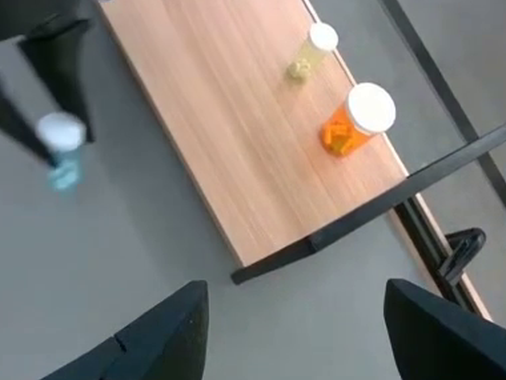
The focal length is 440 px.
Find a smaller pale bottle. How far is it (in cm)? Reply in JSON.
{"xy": [317, 47], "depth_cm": 37.0}
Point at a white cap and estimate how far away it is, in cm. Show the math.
Position in the image: (370, 106)
Edge pixels: (352, 90), (388, 127)
Apparent size = sqrt((388 - 352)**2 + (127 - 90)**2) = 52 px
Physical size ~ 4.3 cm
Depth = focal length * physical size / apparent size = 440 * 4.3 / 52 = 36.4 cm
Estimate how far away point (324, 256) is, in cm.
43.7
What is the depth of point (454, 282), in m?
0.45
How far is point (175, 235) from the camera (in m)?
0.40
